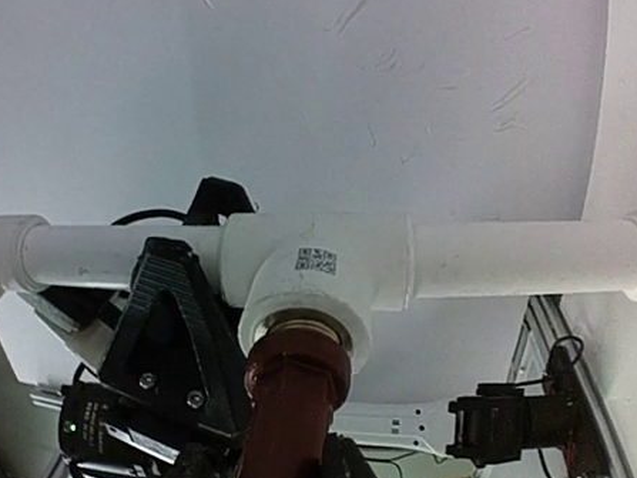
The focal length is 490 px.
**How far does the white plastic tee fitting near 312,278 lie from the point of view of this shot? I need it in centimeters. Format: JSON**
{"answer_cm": 13.6}

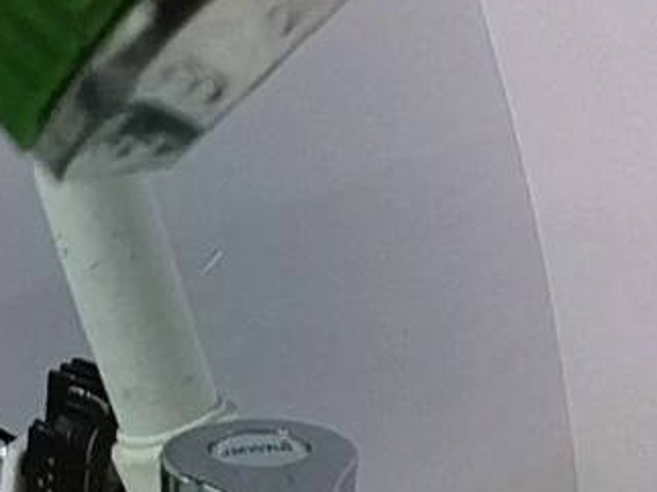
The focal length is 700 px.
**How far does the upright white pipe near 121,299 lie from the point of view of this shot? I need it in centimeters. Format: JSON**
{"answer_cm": 14.3}

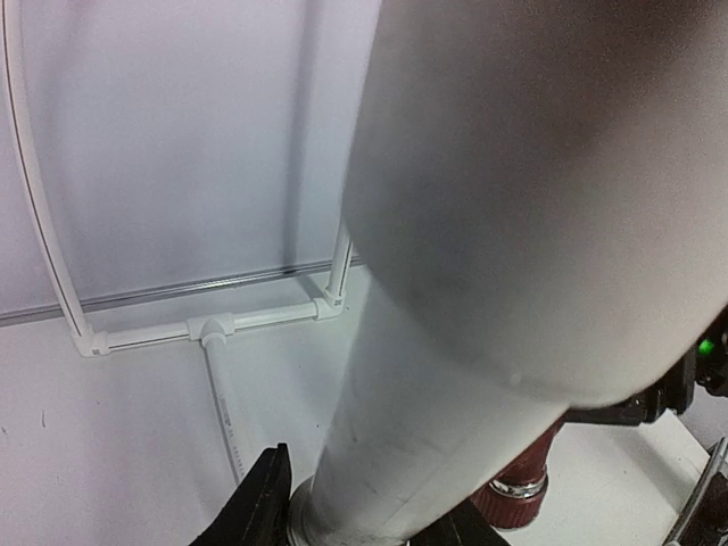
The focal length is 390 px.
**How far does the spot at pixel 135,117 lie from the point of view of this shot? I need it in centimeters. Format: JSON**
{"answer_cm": 42.7}

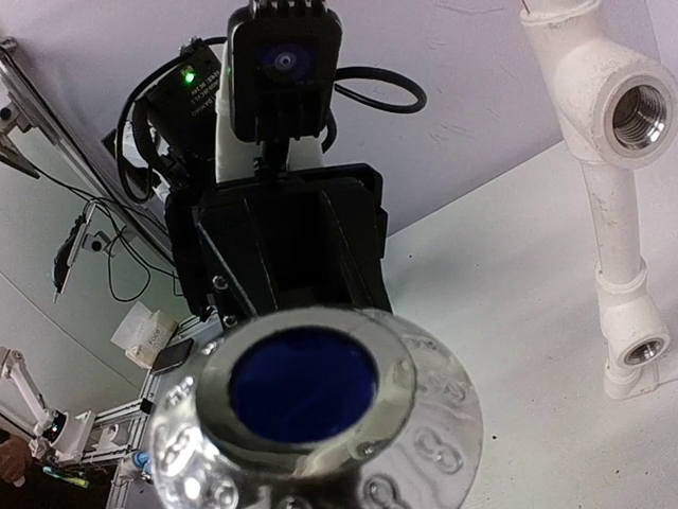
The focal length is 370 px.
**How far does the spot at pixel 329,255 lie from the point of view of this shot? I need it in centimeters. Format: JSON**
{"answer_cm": 13.6}

